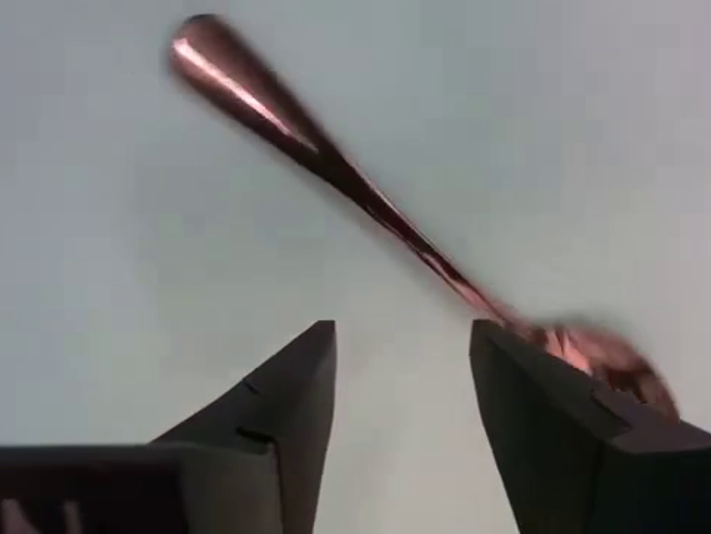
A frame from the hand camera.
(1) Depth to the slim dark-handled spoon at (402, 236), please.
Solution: 13.1 centimetres
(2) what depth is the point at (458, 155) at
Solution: 12.4 centimetres
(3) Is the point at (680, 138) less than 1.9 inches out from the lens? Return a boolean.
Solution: False
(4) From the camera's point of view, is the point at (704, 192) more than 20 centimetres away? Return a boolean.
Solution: False
